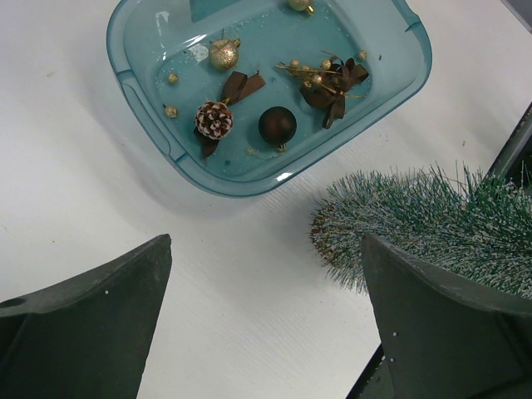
The vector from the small gold ball at (223, 54) to the dark brown ball at (277, 125) has a length of 114 mm.
In reality, the small gold ball at (223, 54) is 36 mm wide.
From the lens, the pinecone at (214, 120) is about 377 mm away.
The width of the dark brown ball at (277, 125) is 46 mm.
In reality, the pinecone at (214, 120) is 45 mm wide.
The dark brown ball at (277, 125) is at a depth of 388 mm.
The camera is separated from the small gold ball at (223, 54) by 402 mm.
